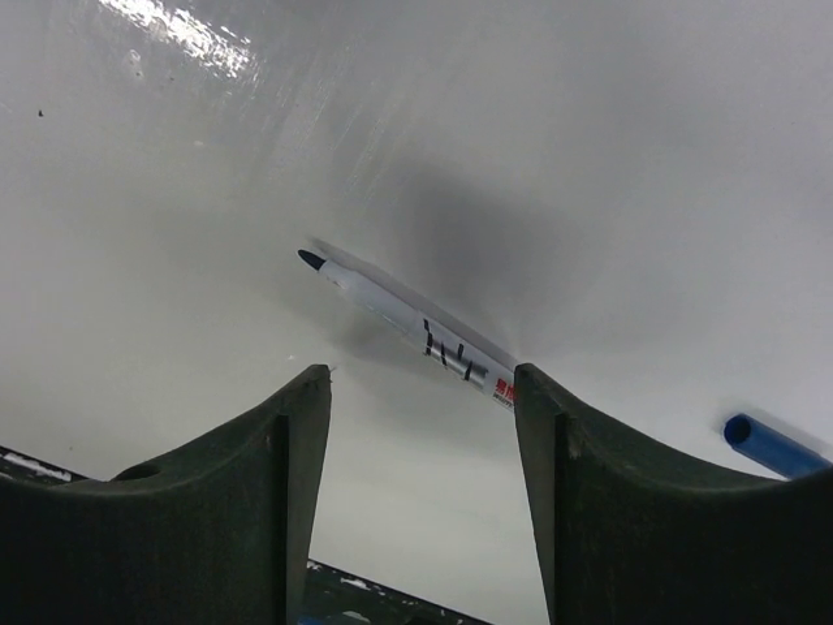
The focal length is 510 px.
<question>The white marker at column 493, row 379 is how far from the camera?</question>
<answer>That's 153 millimetres.</answer>
